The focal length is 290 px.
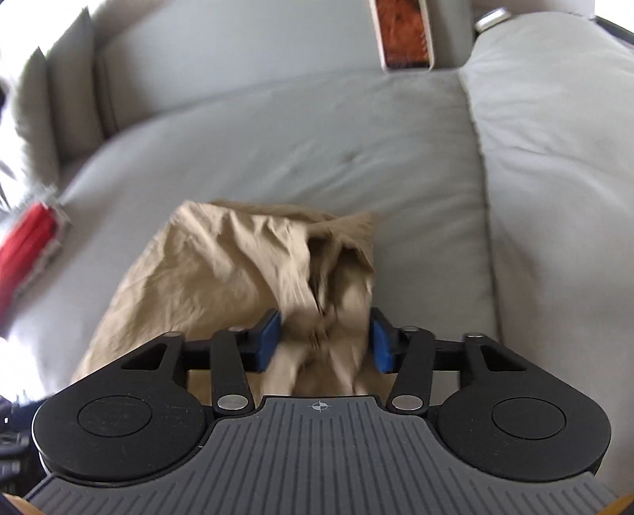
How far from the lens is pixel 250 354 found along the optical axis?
0.273 ft

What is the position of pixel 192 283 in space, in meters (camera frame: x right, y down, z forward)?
(-0.070, 0.015, 0.146)

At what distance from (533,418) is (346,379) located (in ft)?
0.256

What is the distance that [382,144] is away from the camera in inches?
10.20

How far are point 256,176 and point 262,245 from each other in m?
0.156

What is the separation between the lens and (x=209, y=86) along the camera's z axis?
48.2 centimetres

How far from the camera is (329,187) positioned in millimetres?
240

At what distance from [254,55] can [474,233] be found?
47.0cm

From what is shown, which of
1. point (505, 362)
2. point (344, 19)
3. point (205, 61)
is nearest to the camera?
point (505, 362)

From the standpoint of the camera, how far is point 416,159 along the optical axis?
0.239m

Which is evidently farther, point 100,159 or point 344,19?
point 100,159

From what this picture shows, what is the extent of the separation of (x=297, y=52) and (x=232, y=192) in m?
0.313

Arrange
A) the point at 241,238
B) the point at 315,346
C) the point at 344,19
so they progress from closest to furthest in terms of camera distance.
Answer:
the point at 315,346, the point at 241,238, the point at 344,19

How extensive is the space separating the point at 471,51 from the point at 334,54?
21.7cm

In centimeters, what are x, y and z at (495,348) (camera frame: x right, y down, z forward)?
(5.1, 2.8, 7.4)

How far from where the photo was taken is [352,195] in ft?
0.752

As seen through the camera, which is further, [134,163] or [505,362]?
[134,163]

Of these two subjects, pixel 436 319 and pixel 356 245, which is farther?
pixel 436 319

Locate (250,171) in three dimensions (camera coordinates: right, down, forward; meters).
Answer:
(-0.073, -0.082, 0.279)

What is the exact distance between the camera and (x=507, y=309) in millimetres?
155

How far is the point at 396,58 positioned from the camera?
0.364m

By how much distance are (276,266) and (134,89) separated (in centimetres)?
71.0

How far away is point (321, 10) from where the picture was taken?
0.353 m
